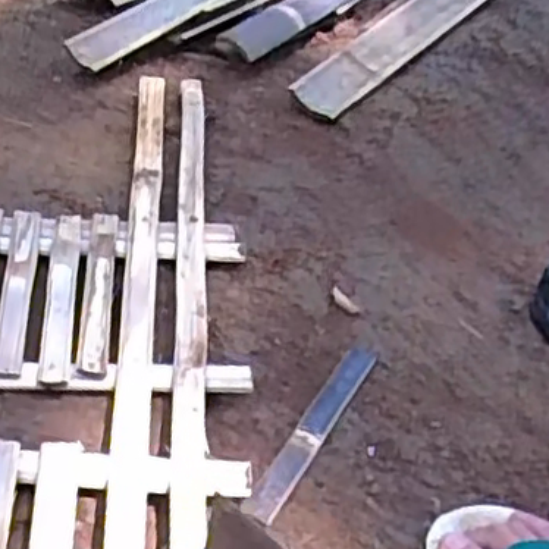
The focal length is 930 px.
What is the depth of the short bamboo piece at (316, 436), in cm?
77.5
